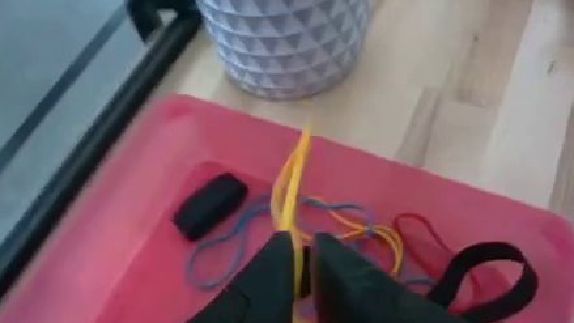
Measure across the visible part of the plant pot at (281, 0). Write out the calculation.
Real span ≈ 11.9 cm
Edges: (204, 18), (368, 18)
Span in the image = 368 - 204 = 164 px
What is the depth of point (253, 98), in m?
0.351
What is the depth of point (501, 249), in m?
0.235
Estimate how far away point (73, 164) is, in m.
0.336
